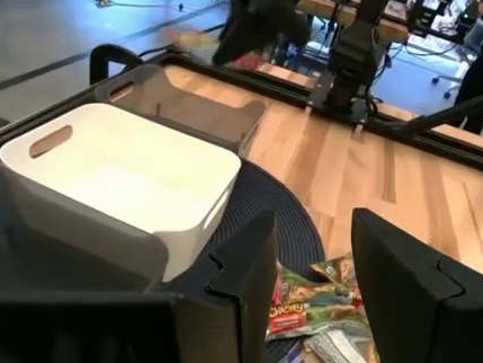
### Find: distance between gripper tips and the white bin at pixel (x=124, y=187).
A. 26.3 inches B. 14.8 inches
B

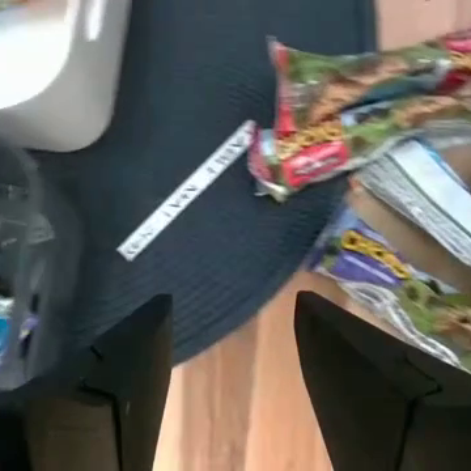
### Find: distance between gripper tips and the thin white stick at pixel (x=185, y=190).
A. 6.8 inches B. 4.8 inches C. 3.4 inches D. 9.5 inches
B

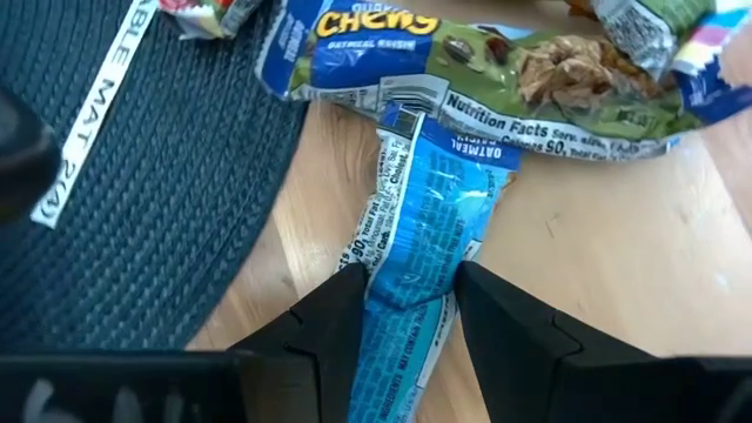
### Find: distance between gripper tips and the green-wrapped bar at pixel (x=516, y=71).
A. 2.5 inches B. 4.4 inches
A

